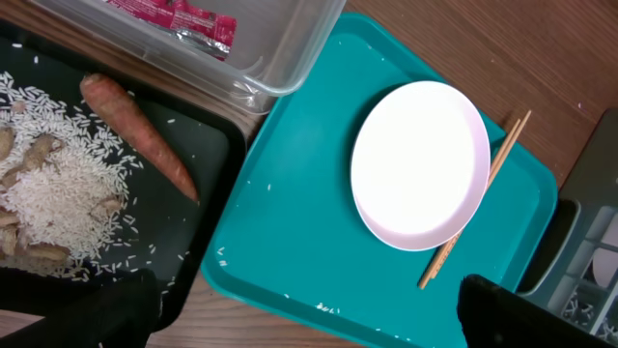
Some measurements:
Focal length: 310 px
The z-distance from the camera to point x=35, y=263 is 251 mm.
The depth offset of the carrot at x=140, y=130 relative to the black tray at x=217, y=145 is -40 mm.
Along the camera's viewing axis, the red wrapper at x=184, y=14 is 222 mm out.
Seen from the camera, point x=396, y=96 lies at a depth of 336 mm.
